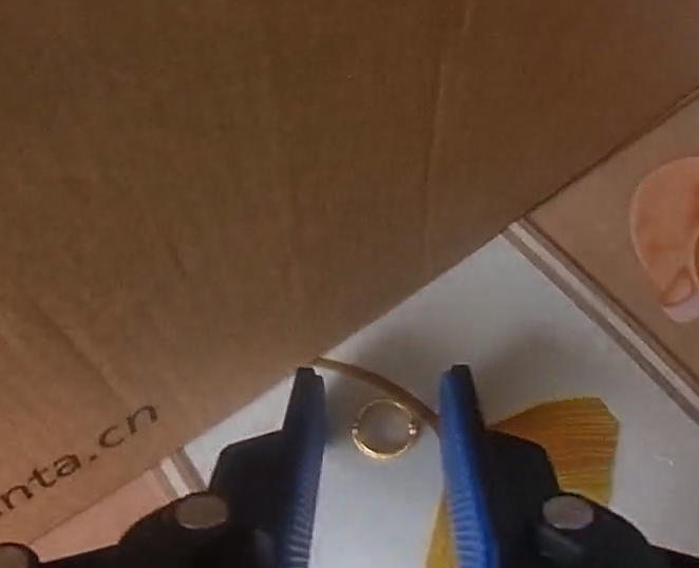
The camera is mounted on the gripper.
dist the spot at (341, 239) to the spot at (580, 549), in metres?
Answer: 0.062 metres
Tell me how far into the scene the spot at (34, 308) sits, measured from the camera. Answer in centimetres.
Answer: 7.3 centimetres
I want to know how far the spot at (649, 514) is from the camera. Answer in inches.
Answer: 4.4 inches
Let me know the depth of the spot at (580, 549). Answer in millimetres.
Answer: 71 millimetres
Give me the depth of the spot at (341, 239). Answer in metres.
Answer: 0.108 metres
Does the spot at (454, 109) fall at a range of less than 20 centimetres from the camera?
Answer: yes
